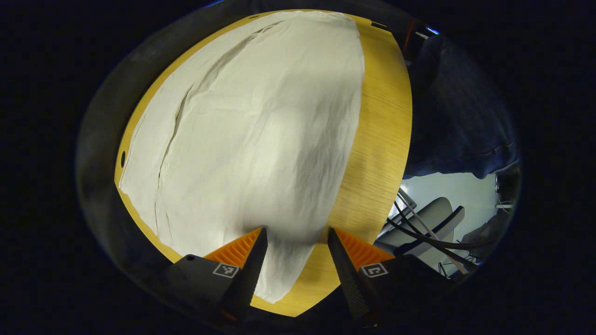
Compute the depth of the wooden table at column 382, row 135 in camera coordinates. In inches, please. The scene depth at the wooden table at column 382, row 135 is 5.2 inches.
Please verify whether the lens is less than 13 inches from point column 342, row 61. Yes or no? Yes.
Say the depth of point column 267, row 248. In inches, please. The range from the camera to point column 267, row 248 is 5.3 inches.
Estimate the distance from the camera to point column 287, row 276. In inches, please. Point column 287, row 276 appears at a camera distance of 5.4 inches.
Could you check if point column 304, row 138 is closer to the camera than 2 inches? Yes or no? No.
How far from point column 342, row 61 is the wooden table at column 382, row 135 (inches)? Measured in 3D, the distance from the wooden table at column 382, row 135 to point column 342, row 61 is 5.0 inches.
